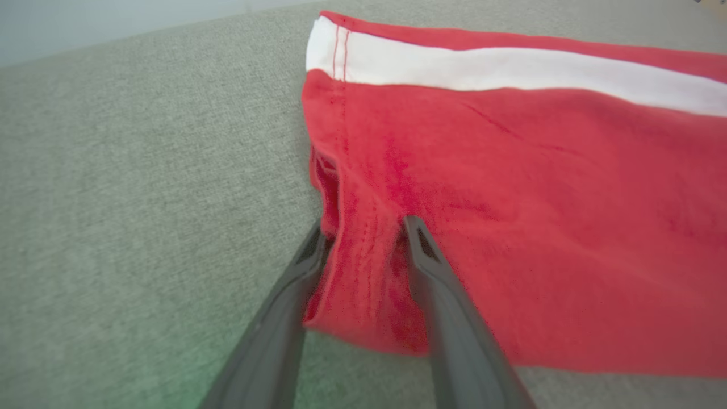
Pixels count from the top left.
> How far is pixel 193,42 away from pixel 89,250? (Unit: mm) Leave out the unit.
134
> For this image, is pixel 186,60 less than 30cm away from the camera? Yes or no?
Yes.
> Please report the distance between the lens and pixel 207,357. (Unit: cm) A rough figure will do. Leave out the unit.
8
